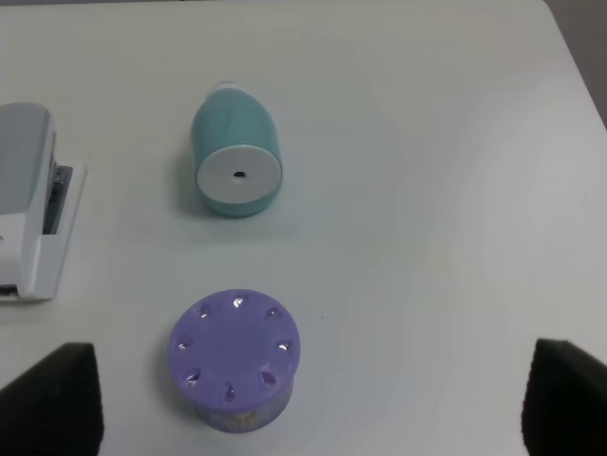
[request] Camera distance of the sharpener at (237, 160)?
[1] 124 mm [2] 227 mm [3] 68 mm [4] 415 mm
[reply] [4]
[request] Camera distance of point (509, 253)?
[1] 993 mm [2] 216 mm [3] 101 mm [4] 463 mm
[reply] [4]
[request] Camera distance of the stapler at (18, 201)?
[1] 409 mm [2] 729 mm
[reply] [1]
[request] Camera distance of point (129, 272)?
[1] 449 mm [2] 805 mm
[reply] [1]
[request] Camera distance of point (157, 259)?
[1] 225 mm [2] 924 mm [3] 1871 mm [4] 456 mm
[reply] [4]
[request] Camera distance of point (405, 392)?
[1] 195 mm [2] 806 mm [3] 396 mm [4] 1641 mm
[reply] [3]
